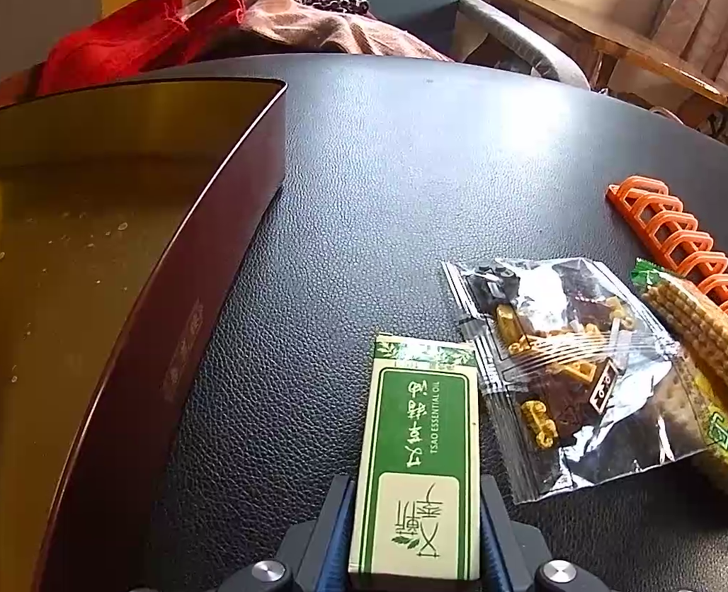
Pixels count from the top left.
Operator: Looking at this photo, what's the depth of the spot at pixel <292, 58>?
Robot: about 0.372 m
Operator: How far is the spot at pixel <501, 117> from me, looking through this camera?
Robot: about 0.323 m
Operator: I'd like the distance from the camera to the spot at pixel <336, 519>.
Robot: about 0.090 m
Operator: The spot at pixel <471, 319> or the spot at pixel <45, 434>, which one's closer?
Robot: the spot at pixel <45, 434>
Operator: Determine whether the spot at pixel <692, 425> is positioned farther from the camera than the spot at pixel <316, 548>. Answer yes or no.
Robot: yes
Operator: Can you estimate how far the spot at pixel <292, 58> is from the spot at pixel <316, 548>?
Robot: about 0.411 m
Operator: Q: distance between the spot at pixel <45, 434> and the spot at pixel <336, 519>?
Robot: about 0.117 m
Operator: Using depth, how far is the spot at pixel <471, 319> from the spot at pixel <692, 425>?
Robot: about 0.103 m
